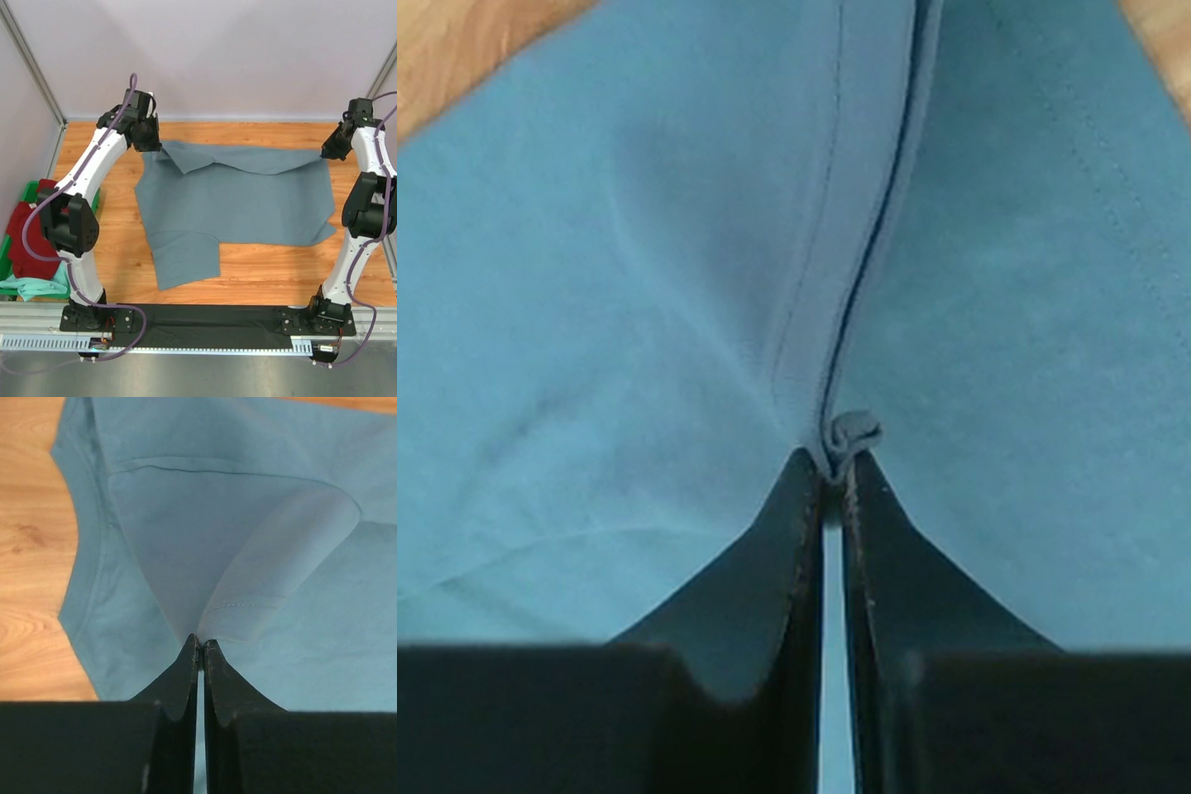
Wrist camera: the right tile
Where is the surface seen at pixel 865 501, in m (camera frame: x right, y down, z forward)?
(0.009, 0.012, 0.117)

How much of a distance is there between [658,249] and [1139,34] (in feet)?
0.418

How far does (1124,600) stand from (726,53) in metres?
0.172

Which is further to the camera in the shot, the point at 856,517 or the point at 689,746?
the point at 856,517

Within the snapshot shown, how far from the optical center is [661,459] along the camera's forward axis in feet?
0.952

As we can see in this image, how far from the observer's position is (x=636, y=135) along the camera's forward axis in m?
0.246

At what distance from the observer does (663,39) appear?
9.19 inches

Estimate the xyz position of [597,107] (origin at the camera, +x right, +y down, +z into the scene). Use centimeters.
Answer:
(-5.0, -7.4, 24.8)

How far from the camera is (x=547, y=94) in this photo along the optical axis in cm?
25.3

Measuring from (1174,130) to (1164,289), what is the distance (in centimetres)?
3.6

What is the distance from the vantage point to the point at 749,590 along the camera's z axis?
9.1cm

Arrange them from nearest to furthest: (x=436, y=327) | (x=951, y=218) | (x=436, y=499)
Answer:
(x=951, y=218)
(x=436, y=327)
(x=436, y=499)

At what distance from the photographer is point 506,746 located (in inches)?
1.32

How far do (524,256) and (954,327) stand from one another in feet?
0.405

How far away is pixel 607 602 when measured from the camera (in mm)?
329

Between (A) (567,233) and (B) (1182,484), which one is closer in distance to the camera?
(B) (1182,484)

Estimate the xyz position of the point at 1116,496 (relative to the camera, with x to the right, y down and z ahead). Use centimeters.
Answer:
(8.2, 2.5, 24.5)

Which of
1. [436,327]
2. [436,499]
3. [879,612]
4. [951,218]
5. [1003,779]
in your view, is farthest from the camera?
[436,499]

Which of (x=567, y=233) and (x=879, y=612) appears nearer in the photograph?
(x=879, y=612)

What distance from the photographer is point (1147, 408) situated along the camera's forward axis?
0.232 metres

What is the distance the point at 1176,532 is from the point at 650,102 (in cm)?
17.0

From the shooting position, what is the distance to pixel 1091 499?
24.9cm

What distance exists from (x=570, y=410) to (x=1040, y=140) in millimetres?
160
